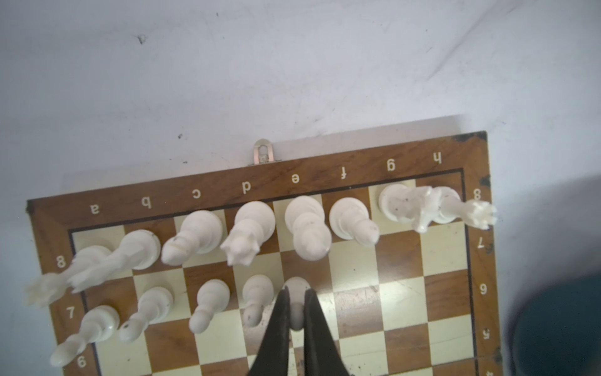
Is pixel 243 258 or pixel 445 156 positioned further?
pixel 445 156

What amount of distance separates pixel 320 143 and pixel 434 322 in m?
0.115

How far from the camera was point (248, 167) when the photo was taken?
108mm

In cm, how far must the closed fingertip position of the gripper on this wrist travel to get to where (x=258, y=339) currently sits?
4.0

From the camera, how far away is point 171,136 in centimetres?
12.0

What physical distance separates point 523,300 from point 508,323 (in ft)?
0.057

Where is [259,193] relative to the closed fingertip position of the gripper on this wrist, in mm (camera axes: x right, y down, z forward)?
(-19, -46, 15)

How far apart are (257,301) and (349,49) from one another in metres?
0.137

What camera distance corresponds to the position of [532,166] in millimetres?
132

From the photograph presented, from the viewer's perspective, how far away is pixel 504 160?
0.430 feet

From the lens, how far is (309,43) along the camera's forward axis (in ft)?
0.395

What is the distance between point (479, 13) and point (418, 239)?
13.0cm

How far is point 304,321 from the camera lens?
0.078 meters

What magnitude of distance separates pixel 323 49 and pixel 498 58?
106 millimetres

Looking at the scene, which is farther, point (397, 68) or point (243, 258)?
point (397, 68)

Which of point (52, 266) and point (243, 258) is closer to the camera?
point (243, 258)

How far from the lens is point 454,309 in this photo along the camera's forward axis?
0.391 feet

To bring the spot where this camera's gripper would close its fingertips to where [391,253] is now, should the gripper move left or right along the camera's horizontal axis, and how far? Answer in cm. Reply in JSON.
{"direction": "right", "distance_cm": 5.2}

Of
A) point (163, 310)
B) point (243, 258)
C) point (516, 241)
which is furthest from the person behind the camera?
point (516, 241)

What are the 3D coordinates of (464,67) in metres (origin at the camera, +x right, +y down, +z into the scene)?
(0.100, -0.065, 0.126)

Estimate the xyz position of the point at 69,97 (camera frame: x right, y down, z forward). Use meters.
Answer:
(-0.126, -0.044, 0.116)

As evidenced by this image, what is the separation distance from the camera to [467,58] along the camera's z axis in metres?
0.126

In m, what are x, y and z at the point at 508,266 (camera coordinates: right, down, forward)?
(0.136, 0.050, 0.136)

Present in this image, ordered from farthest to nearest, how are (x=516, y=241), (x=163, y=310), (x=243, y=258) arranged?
(x=516, y=241) → (x=163, y=310) → (x=243, y=258)

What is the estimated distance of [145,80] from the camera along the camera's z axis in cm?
11.7

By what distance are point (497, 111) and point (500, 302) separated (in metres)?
0.115

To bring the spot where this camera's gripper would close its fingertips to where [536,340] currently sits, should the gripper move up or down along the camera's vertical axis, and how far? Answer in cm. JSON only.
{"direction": "down", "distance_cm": 3.4}
